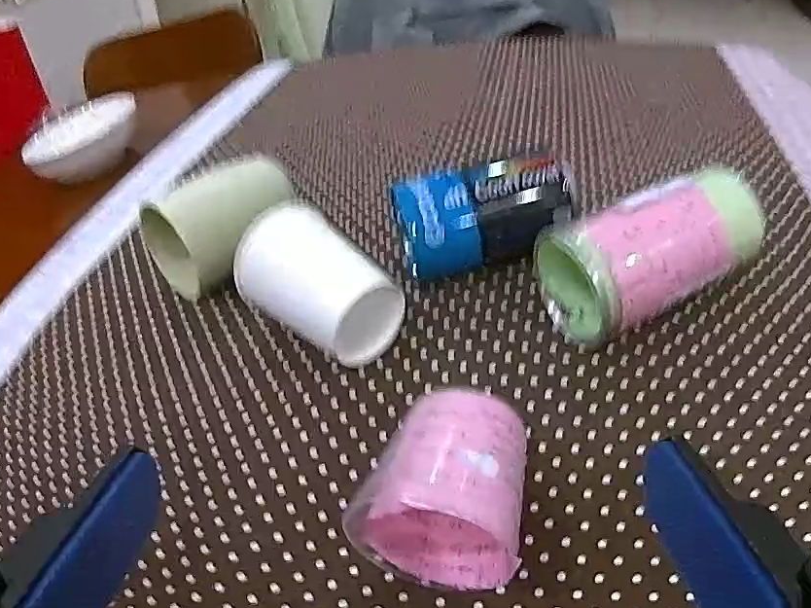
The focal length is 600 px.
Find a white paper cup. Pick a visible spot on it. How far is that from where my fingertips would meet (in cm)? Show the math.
Where the fingertips would meet: at (407, 444), depth ≈ 12.9 cm
White paper cup: at (299, 270), depth ≈ 33.2 cm
Forward = object depth − fingertip depth = 33.2 − 12.9 = 20.3 cm
Right of the fingertips ≈ -5.8 cm
Down from the fingertips ≈ -4.1 cm
Distance = √(forward² + right² + down²) = √(20.3² + (-5.8)² + (-4.1)²) = 21.5 cm
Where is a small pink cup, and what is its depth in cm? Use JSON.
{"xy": [440, 508], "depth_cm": 19.7}
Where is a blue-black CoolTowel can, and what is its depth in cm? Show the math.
Location: (467, 218)
Opposite edges: (403, 234), (573, 191)
Span in pixels = √((573 − 403)² + (234 − 191)²) = 175 px
Actual span ≈ 10.8 cm
Distance from the camera = focal length × actual span / span in pixels = 600 × 10.8 / 175 = 37.0 cm
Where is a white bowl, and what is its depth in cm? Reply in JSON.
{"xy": [84, 143], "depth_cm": 62.3}
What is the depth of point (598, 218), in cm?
30.7
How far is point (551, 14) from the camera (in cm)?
91.1
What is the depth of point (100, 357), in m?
0.388
